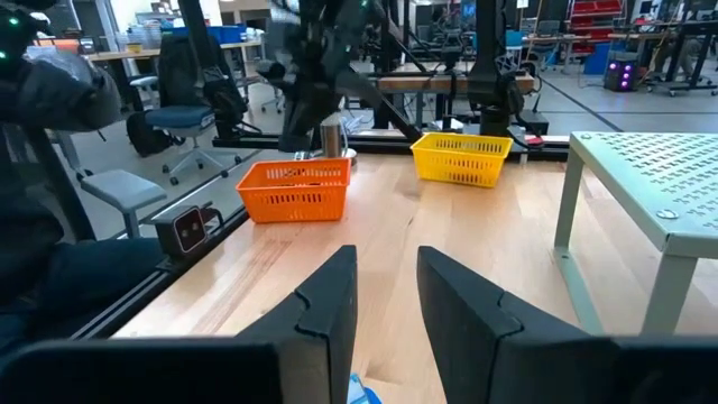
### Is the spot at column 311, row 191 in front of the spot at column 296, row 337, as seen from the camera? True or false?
false

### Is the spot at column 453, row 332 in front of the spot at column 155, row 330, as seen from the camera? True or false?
true

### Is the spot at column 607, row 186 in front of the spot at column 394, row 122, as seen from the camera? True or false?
true

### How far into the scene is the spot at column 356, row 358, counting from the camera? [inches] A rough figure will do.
I'd say 11 inches.

